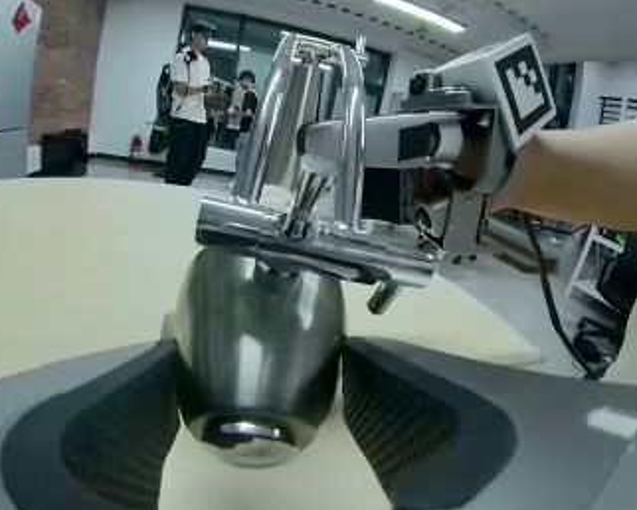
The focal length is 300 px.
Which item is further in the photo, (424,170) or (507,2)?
(507,2)

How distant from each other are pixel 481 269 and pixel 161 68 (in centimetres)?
467.9

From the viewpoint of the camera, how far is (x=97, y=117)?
313.6 cm

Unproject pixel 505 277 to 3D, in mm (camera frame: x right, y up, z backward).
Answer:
(1898, -277, -2940)

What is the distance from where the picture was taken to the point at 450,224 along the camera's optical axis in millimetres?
220

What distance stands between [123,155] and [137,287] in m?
4.376

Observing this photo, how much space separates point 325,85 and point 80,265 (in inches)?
12.96

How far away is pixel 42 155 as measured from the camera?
6.871 feet

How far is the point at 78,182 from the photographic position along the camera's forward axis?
19.98 inches

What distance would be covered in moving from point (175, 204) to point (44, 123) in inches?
123.14

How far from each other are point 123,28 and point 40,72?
67.85 inches

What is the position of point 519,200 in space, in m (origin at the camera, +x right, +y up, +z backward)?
(0.170, 0.039, -0.235)

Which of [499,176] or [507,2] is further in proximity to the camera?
[507,2]

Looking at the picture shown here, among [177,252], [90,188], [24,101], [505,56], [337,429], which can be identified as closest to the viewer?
[505,56]

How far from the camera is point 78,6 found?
1.883m

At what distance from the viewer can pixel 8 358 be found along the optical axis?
14.9 cm

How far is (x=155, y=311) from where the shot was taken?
0.867 ft

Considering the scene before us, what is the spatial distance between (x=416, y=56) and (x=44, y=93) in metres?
5.317

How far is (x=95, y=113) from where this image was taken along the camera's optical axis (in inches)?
121.97

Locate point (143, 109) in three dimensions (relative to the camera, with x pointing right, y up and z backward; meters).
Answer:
(-2.420, 2.008, -3.361)

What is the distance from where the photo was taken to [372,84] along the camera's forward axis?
4.418m

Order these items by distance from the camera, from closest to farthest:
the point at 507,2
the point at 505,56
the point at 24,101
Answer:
the point at 505,56
the point at 24,101
the point at 507,2

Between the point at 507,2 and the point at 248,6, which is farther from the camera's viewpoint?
the point at 248,6
